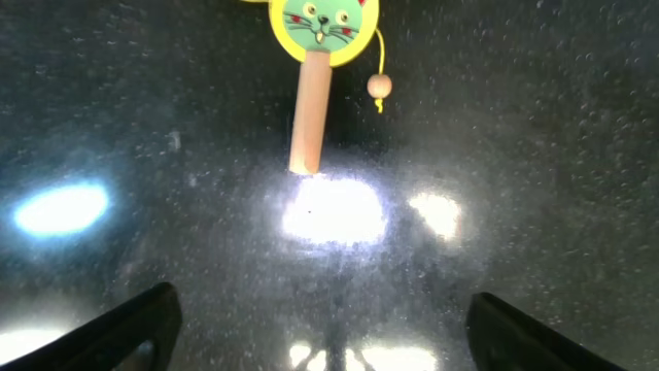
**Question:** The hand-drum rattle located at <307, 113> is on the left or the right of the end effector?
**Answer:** The answer is left.

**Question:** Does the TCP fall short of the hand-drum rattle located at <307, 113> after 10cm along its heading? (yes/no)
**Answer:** no

